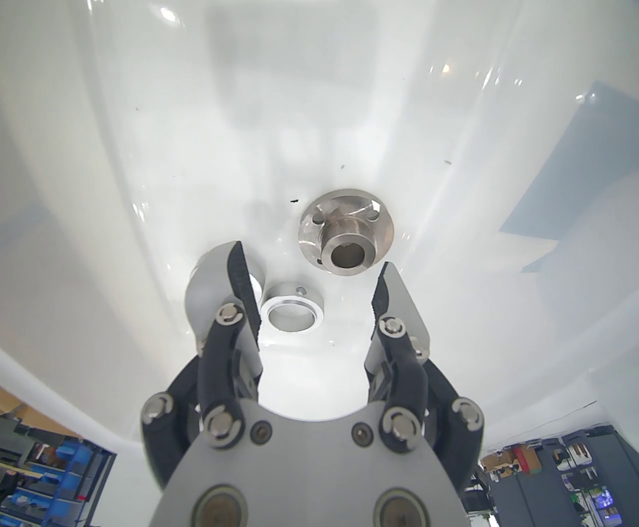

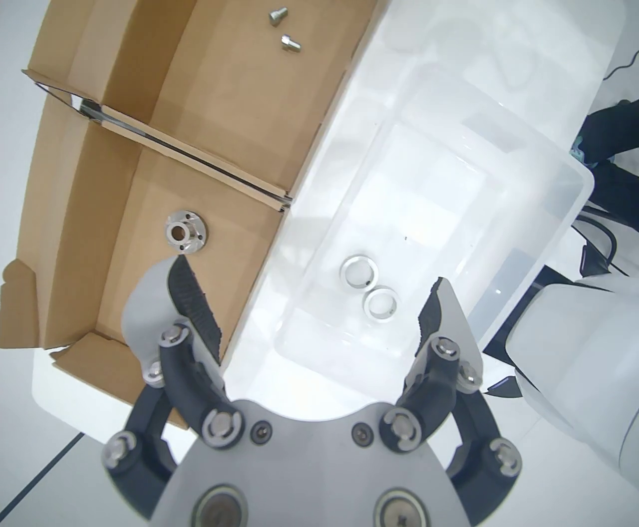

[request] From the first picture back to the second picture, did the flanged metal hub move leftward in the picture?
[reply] Yes
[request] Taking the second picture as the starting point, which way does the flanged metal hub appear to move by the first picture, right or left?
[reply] Right
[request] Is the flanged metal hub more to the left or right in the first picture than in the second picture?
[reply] Right
